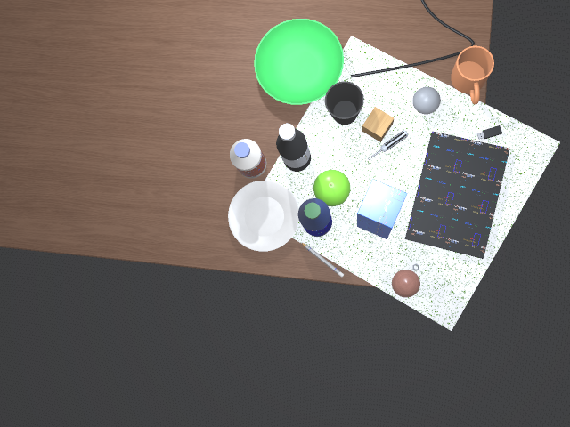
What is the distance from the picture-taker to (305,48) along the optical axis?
1534mm

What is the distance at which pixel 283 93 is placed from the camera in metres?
1.51

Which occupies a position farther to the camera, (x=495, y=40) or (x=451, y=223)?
(x=495, y=40)

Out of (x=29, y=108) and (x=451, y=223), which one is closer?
(x=451, y=223)

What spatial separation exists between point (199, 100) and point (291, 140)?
345mm

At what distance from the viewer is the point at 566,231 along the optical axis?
234.6cm

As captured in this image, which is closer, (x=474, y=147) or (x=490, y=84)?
(x=474, y=147)

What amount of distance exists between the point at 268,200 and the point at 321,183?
13.5 centimetres

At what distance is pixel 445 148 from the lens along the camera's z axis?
146.5 centimetres

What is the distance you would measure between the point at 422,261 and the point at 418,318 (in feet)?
3.12

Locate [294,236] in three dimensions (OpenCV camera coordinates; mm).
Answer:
(20, 48, 1485)

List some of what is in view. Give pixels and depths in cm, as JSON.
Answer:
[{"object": "plate", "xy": [263, 215], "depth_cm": 149.4}, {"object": "screwdriver", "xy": [392, 142], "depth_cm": 147.6}, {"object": "bottle", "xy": [248, 158], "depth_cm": 139.7}, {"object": "USB stick", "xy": [490, 132], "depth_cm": 146.6}]

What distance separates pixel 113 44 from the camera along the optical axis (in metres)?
1.59

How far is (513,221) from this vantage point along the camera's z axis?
1.45 m

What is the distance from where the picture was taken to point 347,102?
4.950 ft

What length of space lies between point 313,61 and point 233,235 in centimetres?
41.9

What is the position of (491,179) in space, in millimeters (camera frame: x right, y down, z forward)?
(421, -70, 1447)

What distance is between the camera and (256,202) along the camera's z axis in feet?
4.92
